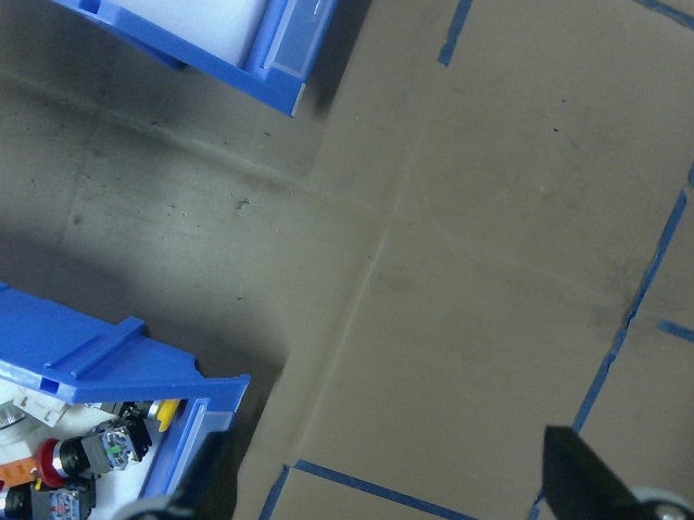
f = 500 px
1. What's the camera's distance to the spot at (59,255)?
Around 42.2 cm.
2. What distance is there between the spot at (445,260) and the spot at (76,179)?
Around 31.3 cm.
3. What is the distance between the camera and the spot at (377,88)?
Around 40.2 cm.
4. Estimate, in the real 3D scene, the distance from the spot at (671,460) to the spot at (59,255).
Around 57.6 cm.
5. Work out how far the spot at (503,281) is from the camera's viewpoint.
Around 43.1 cm.
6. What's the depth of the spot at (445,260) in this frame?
Around 42.7 cm.
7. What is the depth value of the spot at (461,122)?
Around 40.8 cm.
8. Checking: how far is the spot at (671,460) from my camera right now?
Around 46.1 cm.
